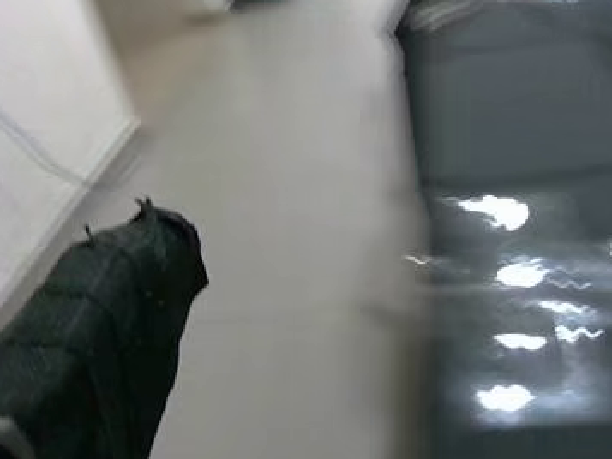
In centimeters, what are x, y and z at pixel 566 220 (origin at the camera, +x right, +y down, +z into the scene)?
(12.9, -0.5, 33.7)

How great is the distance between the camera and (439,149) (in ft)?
1.40

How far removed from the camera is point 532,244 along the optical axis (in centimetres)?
32.8

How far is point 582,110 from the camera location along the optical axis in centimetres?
42.4

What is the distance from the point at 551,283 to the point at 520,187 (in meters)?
0.08

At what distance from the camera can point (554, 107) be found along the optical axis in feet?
1.43

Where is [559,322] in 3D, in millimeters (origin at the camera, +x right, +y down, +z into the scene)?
(104, 38, 282)

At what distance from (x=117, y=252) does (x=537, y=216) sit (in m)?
0.29

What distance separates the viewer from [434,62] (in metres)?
0.55

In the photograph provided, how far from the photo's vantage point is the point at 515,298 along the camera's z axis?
300 mm

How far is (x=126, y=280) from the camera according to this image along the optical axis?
0.274 feet

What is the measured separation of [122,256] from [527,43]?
51.1 centimetres

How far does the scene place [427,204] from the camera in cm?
38.1

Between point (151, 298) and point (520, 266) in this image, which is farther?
point (520, 266)

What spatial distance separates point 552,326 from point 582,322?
12 millimetres

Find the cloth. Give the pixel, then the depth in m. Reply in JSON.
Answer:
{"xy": [583, 146], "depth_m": 0.389}
